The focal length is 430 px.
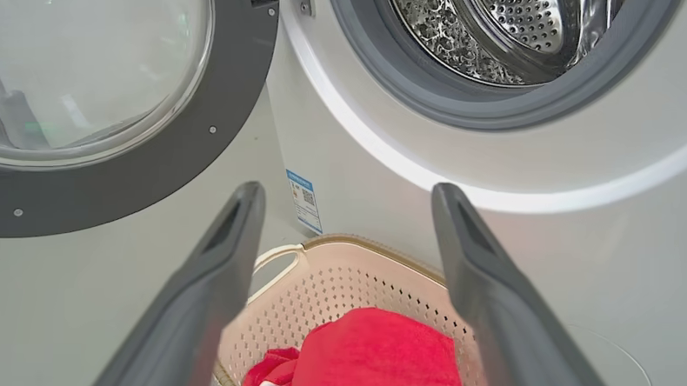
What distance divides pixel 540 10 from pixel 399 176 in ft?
1.266

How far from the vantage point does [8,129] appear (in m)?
0.332

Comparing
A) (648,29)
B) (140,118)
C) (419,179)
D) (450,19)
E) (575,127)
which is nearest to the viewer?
(648,29)

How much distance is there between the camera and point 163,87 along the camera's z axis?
0.397 metres

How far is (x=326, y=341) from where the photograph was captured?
462 millimetres

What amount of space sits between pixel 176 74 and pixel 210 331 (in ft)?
1.237

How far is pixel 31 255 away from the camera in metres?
0.792

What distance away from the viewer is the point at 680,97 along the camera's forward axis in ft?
0.909

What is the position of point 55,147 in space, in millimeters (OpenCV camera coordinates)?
(-248, -40, 359)

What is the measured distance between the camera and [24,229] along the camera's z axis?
1.235ft

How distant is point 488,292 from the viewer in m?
0.077

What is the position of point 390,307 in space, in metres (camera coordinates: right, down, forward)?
(0.055, 0.135, 0.515)

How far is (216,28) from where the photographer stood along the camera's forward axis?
40.9 cm

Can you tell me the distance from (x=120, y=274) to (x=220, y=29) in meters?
0.513

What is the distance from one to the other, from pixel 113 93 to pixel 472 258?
0.382m

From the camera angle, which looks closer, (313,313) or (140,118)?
(140,118)

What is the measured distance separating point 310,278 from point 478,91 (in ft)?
0.936

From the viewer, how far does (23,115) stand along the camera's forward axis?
0.334 metres

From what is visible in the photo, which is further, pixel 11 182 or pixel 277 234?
pixel 277 234

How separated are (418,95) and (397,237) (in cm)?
18.1

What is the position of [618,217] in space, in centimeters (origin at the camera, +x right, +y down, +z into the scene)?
(20.7, 1.8, 32.9)

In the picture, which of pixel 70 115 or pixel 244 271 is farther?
pixel 70 115

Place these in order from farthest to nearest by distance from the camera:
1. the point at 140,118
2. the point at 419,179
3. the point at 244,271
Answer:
the point at 419,179
the point at 140,118
the point at 244,271
